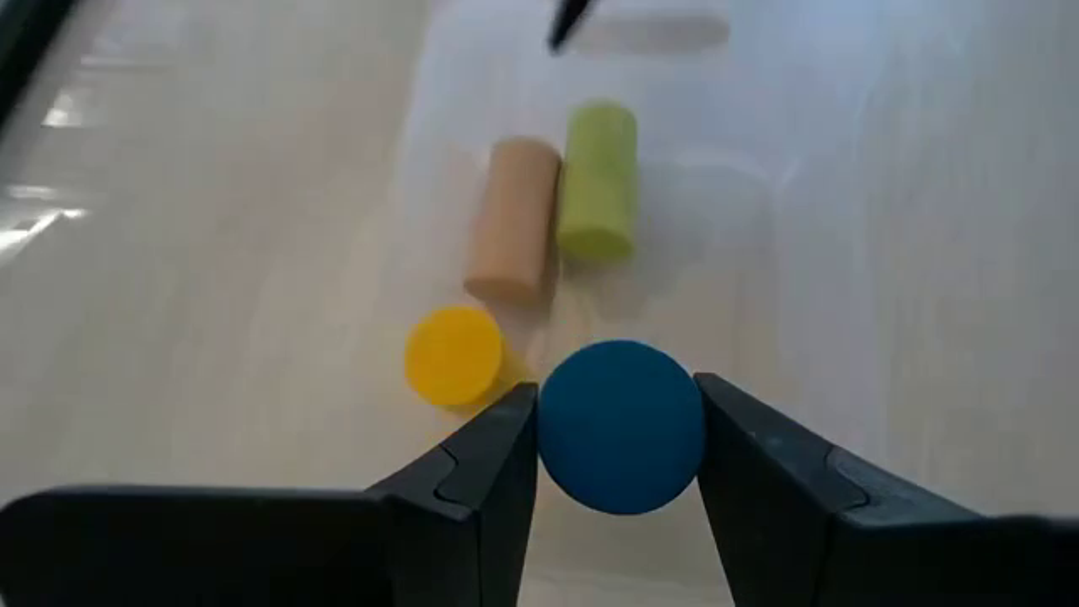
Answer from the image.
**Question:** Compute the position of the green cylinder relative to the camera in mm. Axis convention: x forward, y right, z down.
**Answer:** (198, 19, -41)

